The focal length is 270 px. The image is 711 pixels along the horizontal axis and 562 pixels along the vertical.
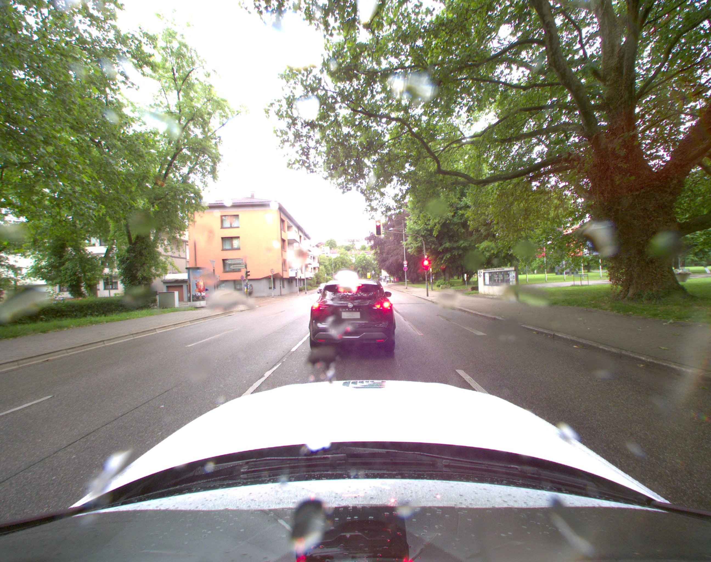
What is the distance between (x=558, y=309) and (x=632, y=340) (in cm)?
477

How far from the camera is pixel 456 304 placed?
49.7 feet

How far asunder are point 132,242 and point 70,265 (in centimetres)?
466

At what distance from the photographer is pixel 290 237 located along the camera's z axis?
39.6 m

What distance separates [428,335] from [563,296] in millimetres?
10317

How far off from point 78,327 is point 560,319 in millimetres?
17725

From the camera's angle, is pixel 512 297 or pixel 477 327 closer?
pixel 477 327

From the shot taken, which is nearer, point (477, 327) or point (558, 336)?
point (558, 336)

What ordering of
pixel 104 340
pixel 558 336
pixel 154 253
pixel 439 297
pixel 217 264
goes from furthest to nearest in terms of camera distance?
pixel 217 264, pixel 439 297, pixel 154 253, pixel 104 340, pixel 558 336

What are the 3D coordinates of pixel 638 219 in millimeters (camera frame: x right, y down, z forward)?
(9668, -2069, 9236)

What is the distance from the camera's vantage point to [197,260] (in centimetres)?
3359

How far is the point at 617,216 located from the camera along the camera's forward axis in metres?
9.04

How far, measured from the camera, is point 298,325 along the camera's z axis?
954 cm

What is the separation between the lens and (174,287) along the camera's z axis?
34.2 meters

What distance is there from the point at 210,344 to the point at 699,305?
14.0 meters

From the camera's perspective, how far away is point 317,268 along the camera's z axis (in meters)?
73.7

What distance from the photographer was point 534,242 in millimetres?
19490

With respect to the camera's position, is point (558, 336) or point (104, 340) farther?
point (104, 340)

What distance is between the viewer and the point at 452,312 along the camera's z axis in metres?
12.5

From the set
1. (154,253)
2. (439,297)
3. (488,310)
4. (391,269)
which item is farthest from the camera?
(391,269)

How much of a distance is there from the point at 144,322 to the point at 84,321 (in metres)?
2.62

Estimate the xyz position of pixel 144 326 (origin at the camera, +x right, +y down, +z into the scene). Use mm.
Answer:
(-8657, 1860, 10651)

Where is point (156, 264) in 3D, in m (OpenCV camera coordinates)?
(-12.81, -0.95, 16.71)
